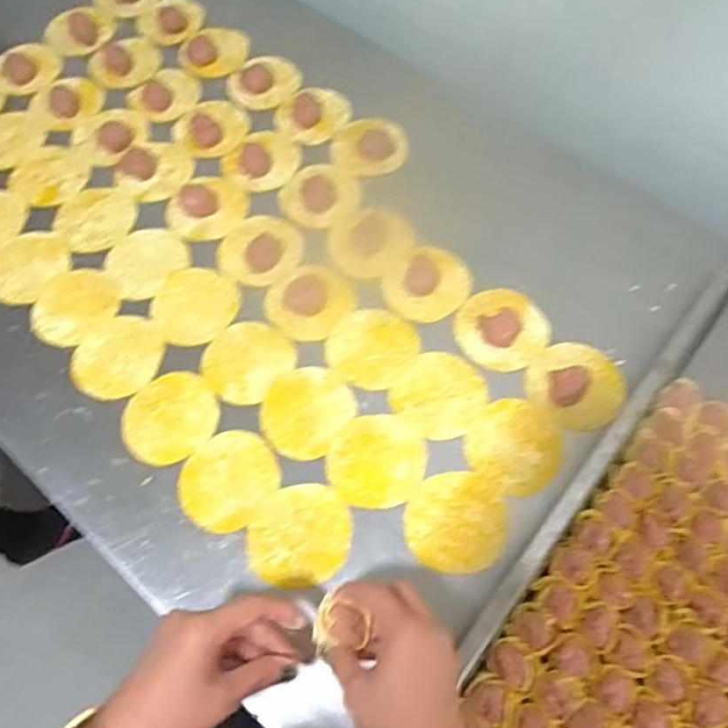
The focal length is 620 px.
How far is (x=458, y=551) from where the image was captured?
0.496 m

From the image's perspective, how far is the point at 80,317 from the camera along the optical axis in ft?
1.952

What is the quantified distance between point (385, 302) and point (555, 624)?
12.36 inches

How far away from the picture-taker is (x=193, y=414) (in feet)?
1.815

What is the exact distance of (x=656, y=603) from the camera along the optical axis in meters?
0.450

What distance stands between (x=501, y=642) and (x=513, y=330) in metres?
0.270

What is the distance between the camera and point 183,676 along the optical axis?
362 mm

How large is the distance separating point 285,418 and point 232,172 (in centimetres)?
29.1

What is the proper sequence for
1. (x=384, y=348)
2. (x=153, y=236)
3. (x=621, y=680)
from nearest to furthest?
(x=621, y=680) < (x=384, y=348) < (x=153, y=236)

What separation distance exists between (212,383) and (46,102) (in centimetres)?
41.5

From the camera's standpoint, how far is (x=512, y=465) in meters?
0.527

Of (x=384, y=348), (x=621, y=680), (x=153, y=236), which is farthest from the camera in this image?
(x=153, y=236)

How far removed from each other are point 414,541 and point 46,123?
0.609 metres

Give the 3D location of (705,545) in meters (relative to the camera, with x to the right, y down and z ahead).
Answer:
(0.256, 0.136, 0.466)

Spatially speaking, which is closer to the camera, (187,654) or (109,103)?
(187,654)

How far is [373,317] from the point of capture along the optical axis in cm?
59.5

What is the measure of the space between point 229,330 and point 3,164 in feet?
1.099

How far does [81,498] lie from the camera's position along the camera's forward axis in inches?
20.60

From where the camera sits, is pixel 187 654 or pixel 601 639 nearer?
pixel 187 654

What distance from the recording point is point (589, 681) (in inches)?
16.84

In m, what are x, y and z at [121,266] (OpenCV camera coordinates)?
(-0.242, -0.097, 0.625)

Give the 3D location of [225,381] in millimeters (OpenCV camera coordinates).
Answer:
(-126, 16, 567)
